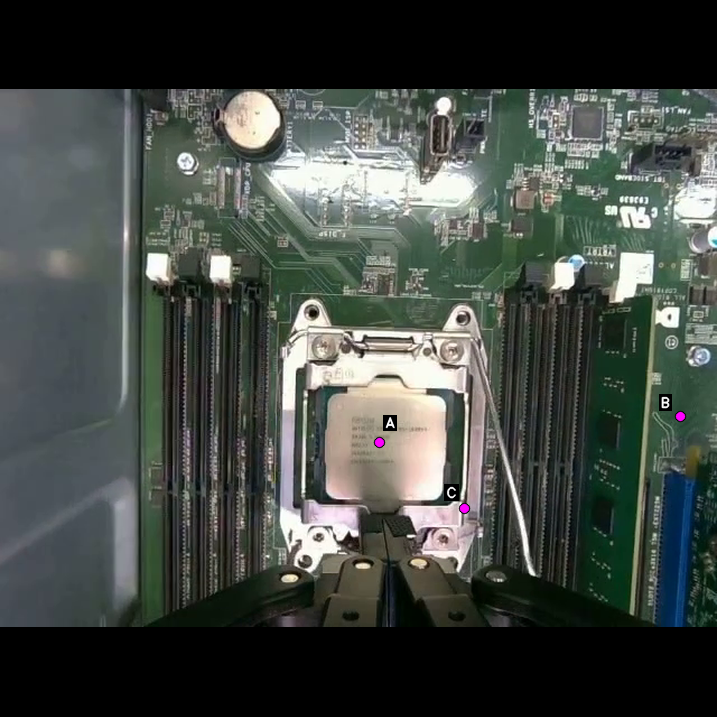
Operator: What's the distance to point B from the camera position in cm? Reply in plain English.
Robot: Somewhere near 17.3 centimetres.
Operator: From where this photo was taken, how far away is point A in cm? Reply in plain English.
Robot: 16.1 centimetres.
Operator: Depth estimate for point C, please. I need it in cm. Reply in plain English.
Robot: Roughly 16.9 centimetres.
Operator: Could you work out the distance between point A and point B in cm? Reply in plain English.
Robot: 12.0 centimetres or so.
